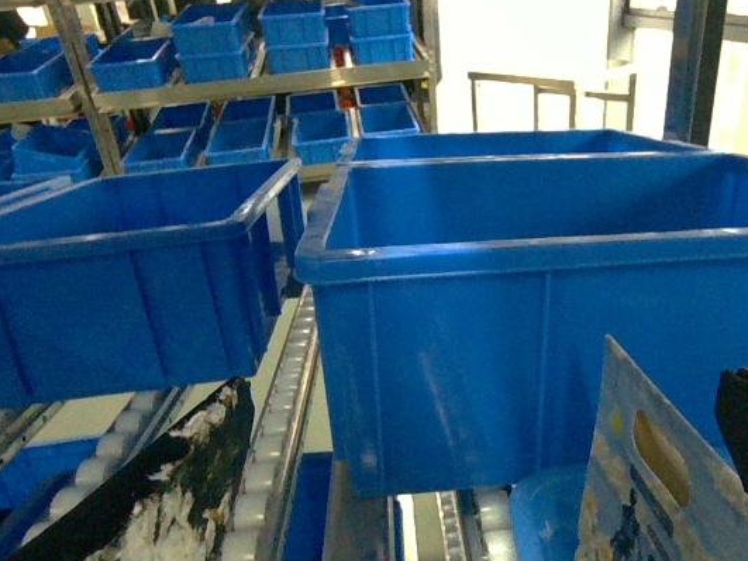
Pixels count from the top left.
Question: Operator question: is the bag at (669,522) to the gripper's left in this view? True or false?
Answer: False

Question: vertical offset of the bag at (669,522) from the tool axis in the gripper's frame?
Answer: Down 121 millimeters

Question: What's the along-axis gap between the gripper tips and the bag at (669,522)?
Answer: 58 millimeters

